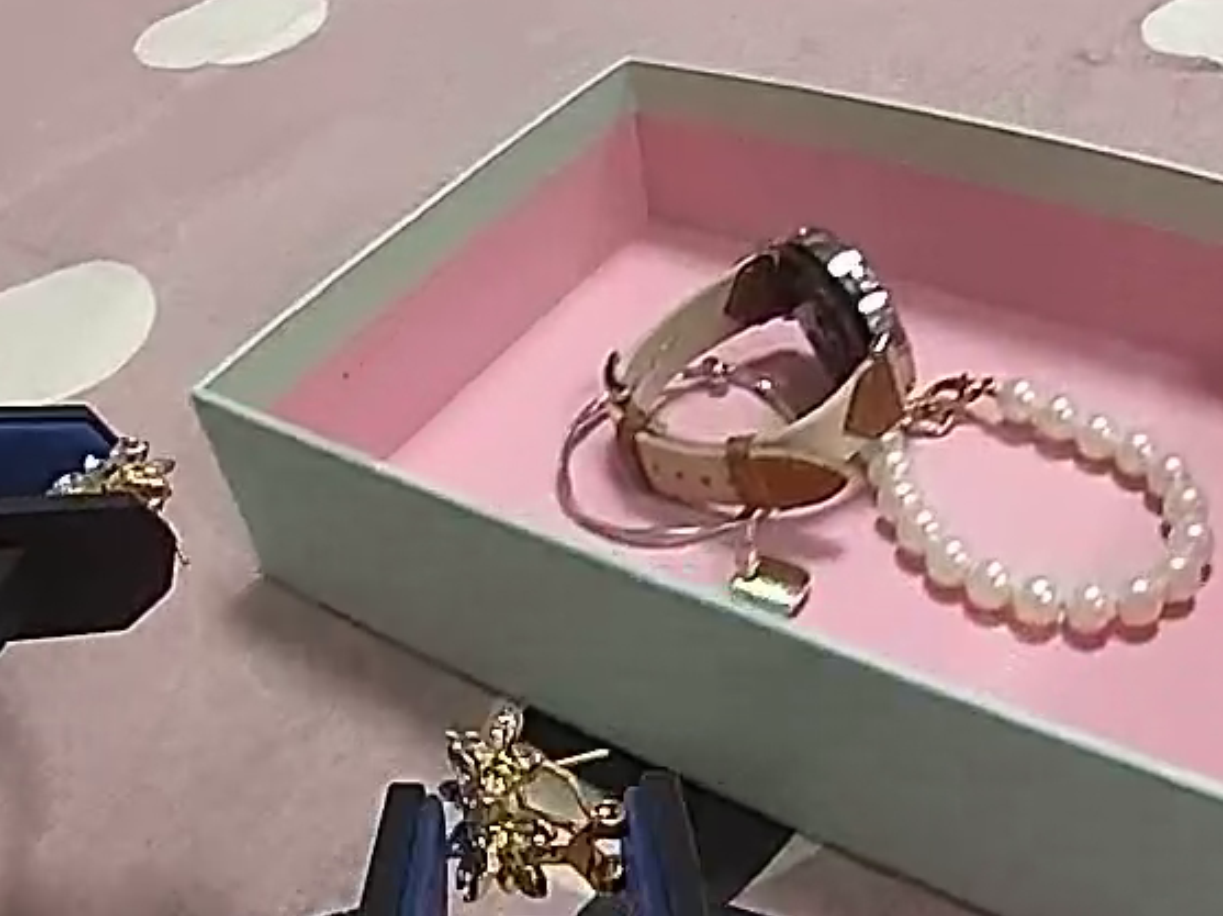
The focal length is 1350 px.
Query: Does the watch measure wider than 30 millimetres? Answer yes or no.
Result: Yes.
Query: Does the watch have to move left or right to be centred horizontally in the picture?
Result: Left.
